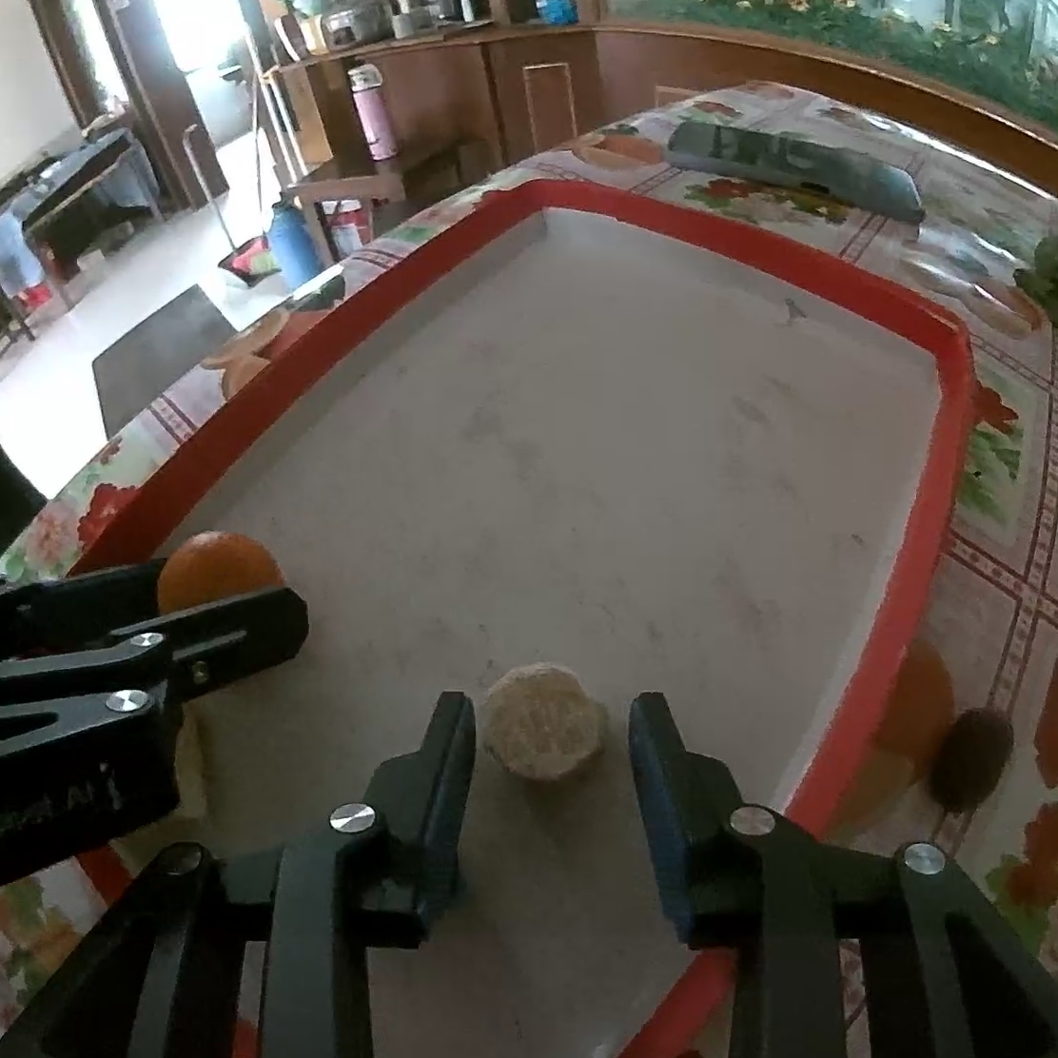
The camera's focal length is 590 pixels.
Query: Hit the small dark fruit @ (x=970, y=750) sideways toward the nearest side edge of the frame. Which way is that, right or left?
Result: right
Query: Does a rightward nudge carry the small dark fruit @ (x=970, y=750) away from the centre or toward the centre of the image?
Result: away from the centre
